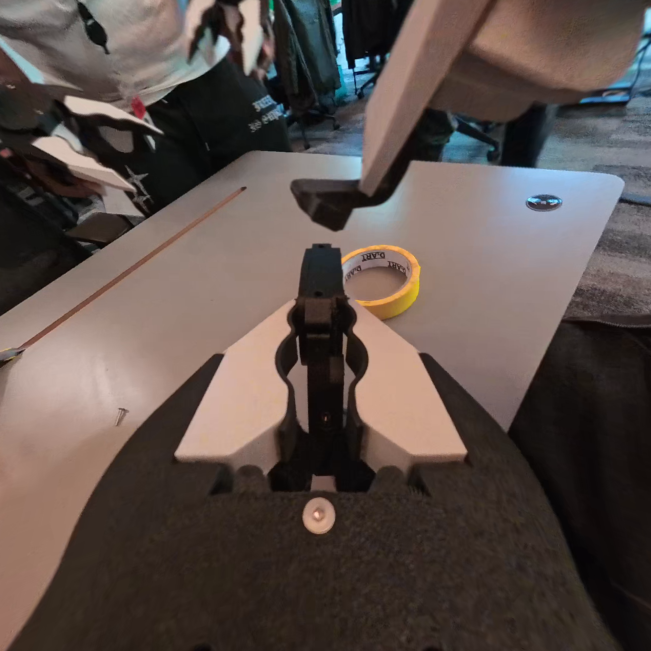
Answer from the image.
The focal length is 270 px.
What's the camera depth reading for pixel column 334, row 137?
2470 mm.
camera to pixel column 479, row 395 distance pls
218 mm.
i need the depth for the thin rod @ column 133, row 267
495 mm.
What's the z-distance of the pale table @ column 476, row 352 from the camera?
239 mm.
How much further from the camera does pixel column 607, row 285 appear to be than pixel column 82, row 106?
633 mm.
